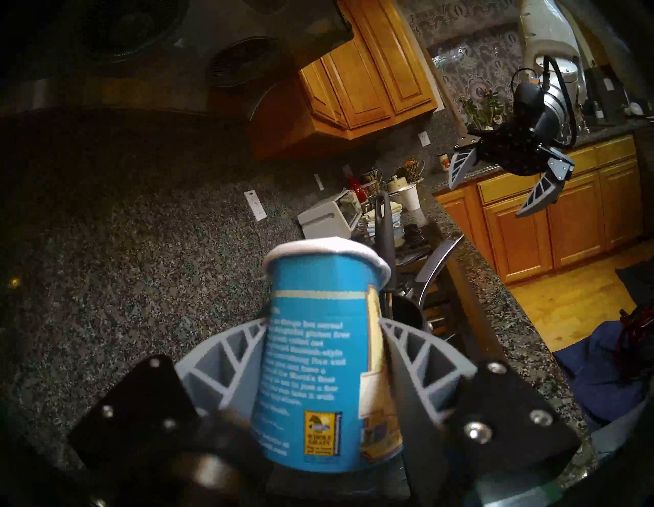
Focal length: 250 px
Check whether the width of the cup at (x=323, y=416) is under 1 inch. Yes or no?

no

